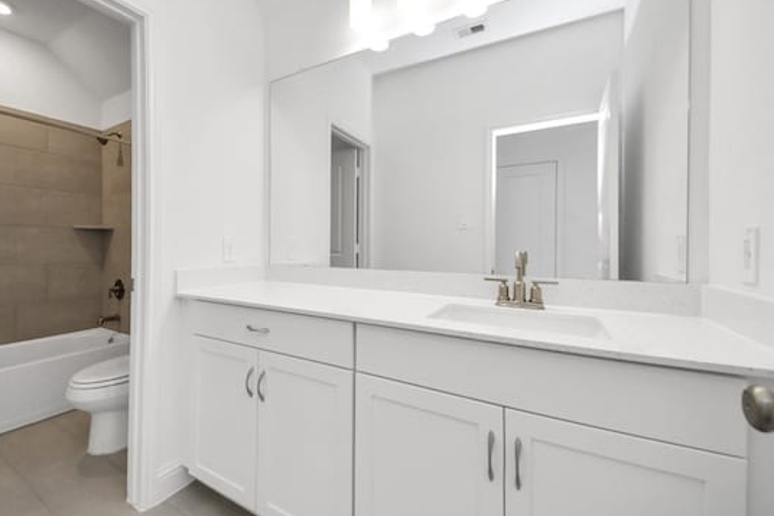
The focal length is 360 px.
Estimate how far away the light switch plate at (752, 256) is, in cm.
82.4
